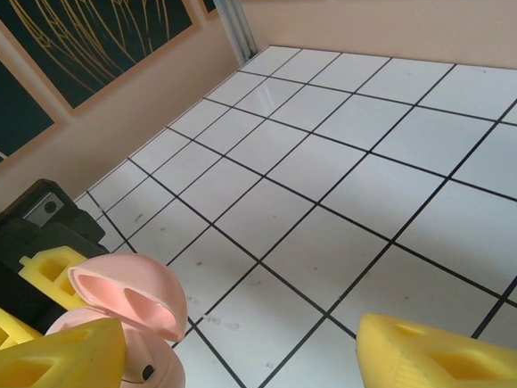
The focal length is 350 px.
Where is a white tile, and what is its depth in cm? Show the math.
Position in the image: (256, 326)
Edges: (224, 359), (292, 291)
Span in the image = √((292 - 224)² + (359 - 291)²) = 96 px
Real span ≈ 9.5 cm
Distance = focal length × real span / span in the image = 350 × 9.5 / 96 = 34.6 cm
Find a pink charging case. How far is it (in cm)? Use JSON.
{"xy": [129, 288], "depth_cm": 10.3}
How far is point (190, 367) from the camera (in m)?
0.349
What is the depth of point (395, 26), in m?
0.526
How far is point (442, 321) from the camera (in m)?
0.288
